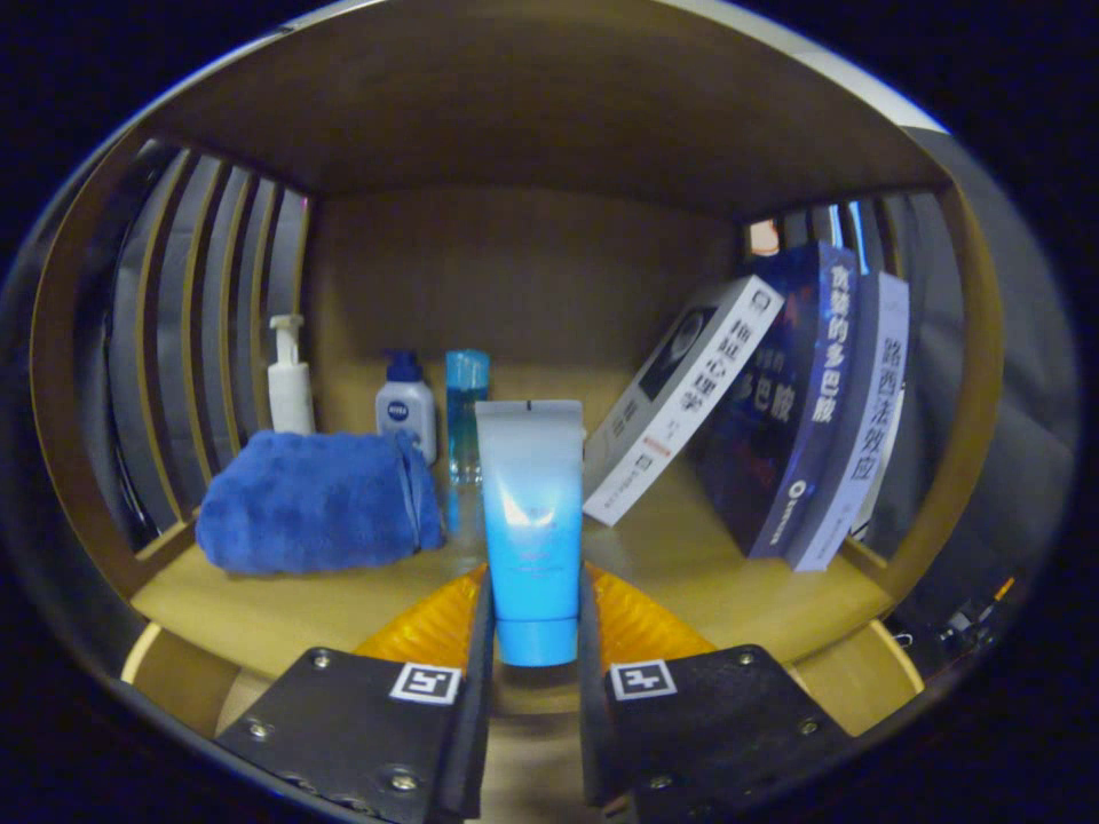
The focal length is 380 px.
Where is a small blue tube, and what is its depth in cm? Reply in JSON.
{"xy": [528, 427], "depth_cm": 12.4}
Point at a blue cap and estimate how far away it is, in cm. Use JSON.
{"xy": [538, 642], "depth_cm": 11.3}
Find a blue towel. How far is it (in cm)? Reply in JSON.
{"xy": [319, 505], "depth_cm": 19.0}
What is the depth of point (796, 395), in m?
0.21
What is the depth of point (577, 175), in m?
0.30
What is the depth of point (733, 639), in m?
0.16
